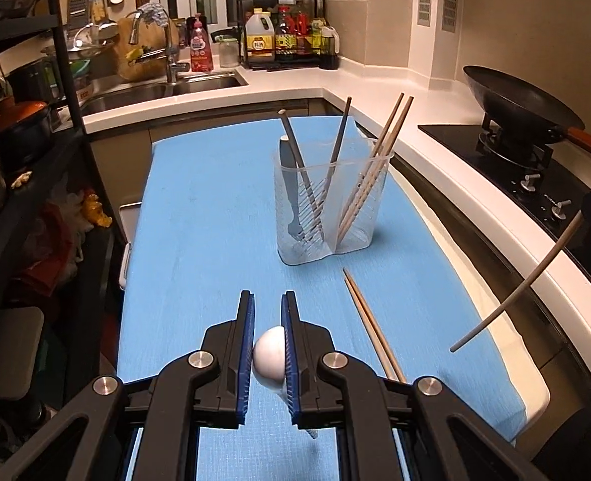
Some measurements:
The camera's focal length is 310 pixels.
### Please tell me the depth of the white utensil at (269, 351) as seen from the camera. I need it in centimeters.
10.8 cm

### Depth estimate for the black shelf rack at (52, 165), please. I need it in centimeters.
55.8 cm

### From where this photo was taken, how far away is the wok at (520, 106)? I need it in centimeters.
45.9 cm

